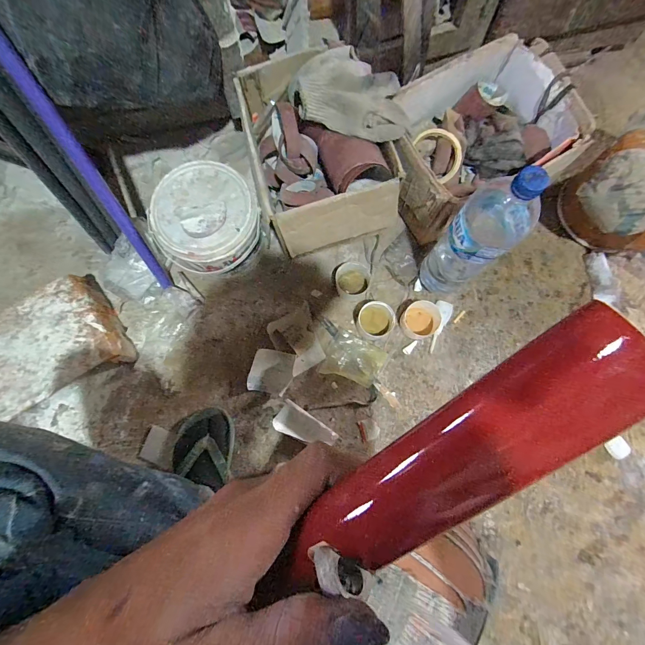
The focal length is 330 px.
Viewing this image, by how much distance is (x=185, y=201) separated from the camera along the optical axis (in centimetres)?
55.4

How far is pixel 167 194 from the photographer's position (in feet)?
1.808

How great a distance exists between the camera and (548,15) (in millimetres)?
630

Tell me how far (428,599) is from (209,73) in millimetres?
692

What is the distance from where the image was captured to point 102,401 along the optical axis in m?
0.630

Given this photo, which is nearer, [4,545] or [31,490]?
[4,545]

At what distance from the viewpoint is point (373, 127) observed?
0.513 meters

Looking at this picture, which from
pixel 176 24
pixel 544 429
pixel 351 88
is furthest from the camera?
pixel 351 88

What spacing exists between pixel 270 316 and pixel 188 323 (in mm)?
161

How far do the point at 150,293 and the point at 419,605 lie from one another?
2.138ft

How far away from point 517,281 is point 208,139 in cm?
72.0

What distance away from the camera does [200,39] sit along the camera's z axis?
47.4 cm

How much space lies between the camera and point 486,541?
0.572m

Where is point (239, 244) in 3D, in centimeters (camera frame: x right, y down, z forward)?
(-14.0, -13.3, 55.5)

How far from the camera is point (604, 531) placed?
56.3cm

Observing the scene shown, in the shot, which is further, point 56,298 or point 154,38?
point 56,298

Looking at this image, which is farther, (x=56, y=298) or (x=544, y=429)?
(x=56, y=298)

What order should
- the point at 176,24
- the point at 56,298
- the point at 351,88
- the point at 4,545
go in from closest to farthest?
the point at 4,545
the point at 176,24
the point at 351,88
the point at 56,298

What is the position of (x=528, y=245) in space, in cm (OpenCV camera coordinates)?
(42.6, -16.0, 67.7)

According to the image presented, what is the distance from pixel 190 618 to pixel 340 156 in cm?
54.9

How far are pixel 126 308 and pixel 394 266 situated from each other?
54.8cm

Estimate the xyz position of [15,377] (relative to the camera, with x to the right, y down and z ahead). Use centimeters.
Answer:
(-51.2, 9.1, 54.5)

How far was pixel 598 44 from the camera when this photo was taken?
71.8cm
